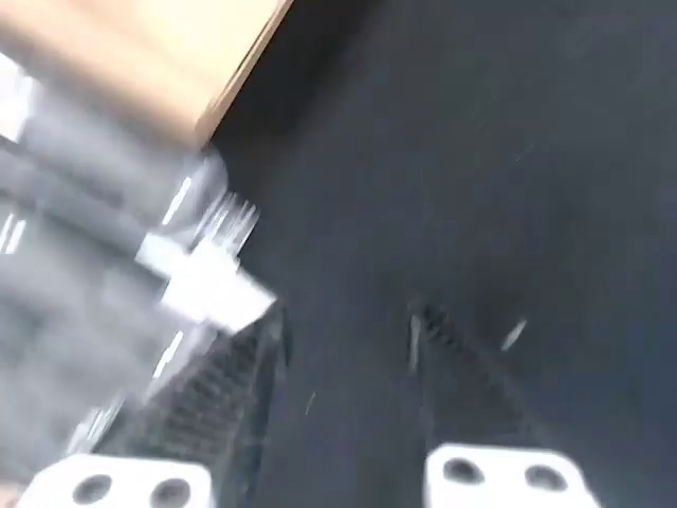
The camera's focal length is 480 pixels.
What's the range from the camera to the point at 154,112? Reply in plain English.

The depth at the point at 154,112 is 17.9 centimetres.

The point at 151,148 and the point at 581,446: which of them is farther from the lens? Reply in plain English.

Measured from the camera, the farther of the point at 151,148 and the point at 581,446 is the point at 581,446.

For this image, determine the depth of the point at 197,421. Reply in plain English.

In this image, the depth of the point at 197,421 is roughly 9.0 centimetres.

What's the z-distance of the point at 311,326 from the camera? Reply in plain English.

The range from the camera to the point at 311,326 is 20.8 centimetres.

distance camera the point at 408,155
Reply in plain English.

The estimated depth of the point at 408,155 from the camera is 20.8 centimetres.

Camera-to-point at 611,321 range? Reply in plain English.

From where the picture was taken, the point at 611,321 is about 24.1 centimetres away.

